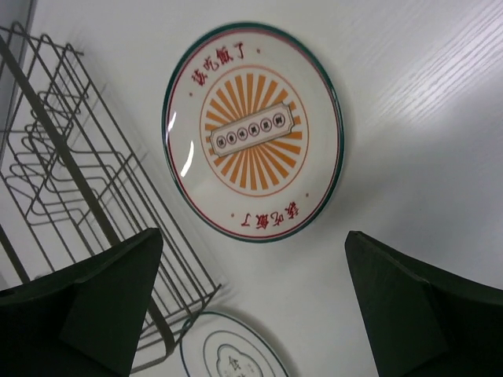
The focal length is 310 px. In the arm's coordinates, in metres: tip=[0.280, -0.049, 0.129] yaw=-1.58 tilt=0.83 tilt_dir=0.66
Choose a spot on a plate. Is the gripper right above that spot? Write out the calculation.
Plate: at (254, 135)
Where the gripper would land: (345, 184)
Gap right in the image ≈ -0.090 m
Gap up in the image ≈ 0.038 m
Image right, in the arm's axes = (cos(yaw), sin(yaw)) = (cos(-1.58), sin(-1.58)) = (-0.009, -1.000)
Image up, in the arm's axes = (-sin(yaw), cos(yaw)) = (1.000, -0.009)
Move = gap right × image right + gap up × image up = -0.090 × (-0.009, -1.000) + 0.038 × (1.000, -0.009) = (0.039, 0.090) m
Target = tip + move = (0.280, -0.049) + (0.039, 0.090) = (0.319, 0.041) m
Length of the move = √(0.039² + 0.090²) = 0.098 m
Lined up (within 0.02 m)? 0.098 ≥ 0.02, so no
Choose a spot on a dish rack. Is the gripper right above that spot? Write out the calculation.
Dish rack: at (77, 182)
Where the gripper would land: (345, 184)
Gap right in the image ≈ -0.216 m
Gap up in the image ≈ -0.003 m
Image right, in the arm's axes = (cos(yaw), sin(yaw)) = (cos(-1.58), sin(-1.58)) = (-0.009, -1.000)
Image up, in the arm's axes = (-sin(yaw), cos(yaw)) = (1.000, -0.009)
Move = gap right × image right + gap up × image up = -0.216 × (-0.009, -1.000) + (-0.003) × (1.000, -0.009) = (-0.001, 0.216) m
Target = tip + move = (0.280, -0.049) + (-0.001, 0.216) = (0.279, 0.167) m
Length of the move = √((-0.001)² + 0.216²) = 0.216 m
Lined up (within 0.02 m)? 0.216 ≥ 0.02, so no
